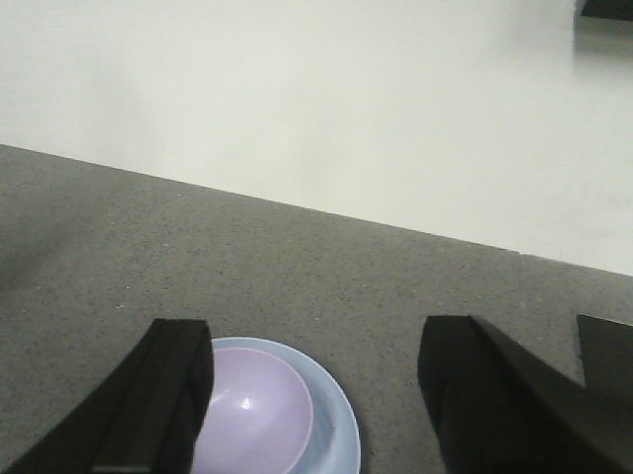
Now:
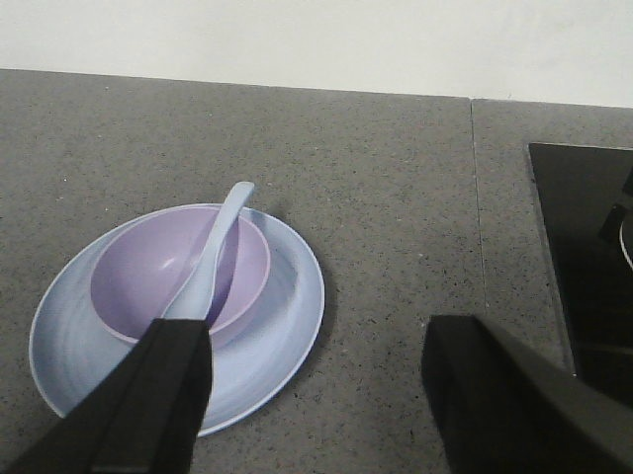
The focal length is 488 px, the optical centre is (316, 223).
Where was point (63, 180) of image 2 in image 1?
[126, 286]
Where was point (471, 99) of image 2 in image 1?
[521, 254]
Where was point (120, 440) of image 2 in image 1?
on the gripper
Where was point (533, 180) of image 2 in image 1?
[579, 355]
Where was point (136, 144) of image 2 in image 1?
[197, 258]
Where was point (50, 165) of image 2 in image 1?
[117, 269]
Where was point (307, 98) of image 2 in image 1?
[360, 230]
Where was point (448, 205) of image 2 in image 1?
hidden
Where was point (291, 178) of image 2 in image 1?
[337, 315]
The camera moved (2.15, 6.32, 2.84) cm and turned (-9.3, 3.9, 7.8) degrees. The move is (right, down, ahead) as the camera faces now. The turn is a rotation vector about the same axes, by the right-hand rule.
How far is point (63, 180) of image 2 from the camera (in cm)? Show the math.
In image 1: (126, 286)
Lens distortion: small
Corrected for the turn = (126, 286) rotated by (9.3, -3.9, -7.8) degrees = (94, 235)
Shift in y = 235 − 180 = 55 px
Pixels from centre = 235 − 223 = 12 px
Depth = (focal length × move down − pixels from centre × move ahead) ÷ shift = (488 × 6.32 − 12 × 2.84) ÷ 55 = (3084.16 − 34.08) ÷ 55 = 3050.08 ÷ 55 = 55.5 cm
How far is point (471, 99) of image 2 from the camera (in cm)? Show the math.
In image 1: (521, 254)
Lens distortion: small
Corrected for the turn = (521, 254) rotated by (9.3, -3.9, -7.8) degrees = (481, 150)
Shift in y = 150 − 99 = 51 px
Pixels from centre = 150 − 223 = -73 px
Depth = (focal length × move down − pixels from centre × move ahead) ÷ shift = (488 × 6.32 − (-73) × 2.84) ÷ 51 = (3084.16 − (-207.32)) ÷ 51 = 3291.48 ÷ 51 = 64.5 cm
